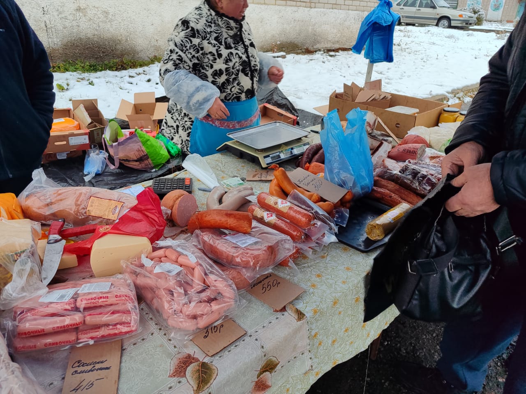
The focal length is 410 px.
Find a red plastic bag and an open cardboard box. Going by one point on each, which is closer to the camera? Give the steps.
Red plastic bag: at (130, 223), depth: about 95.8 cm
Open cardboard box: at (388, 116), depth: about 189.2 cm
Depths: 95.8 < 189.2
Closer to the camera: red plastic bag
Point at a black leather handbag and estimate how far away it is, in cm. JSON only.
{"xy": [441, 262], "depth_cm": 91.8}
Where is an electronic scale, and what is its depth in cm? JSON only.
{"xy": [268, 143], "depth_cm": 154.7}
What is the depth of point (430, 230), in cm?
92.7
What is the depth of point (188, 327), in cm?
80.3
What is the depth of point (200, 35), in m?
1.631
